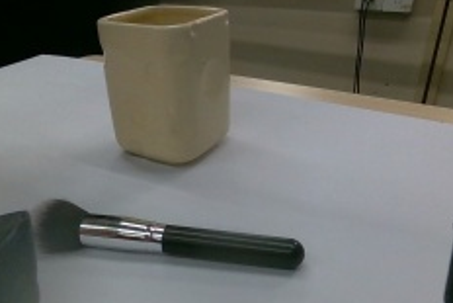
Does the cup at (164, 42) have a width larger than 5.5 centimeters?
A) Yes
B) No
A)

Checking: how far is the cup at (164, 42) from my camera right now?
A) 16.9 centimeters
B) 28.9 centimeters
B)

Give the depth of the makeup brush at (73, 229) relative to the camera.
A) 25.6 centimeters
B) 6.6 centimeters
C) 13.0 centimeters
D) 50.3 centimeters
A)

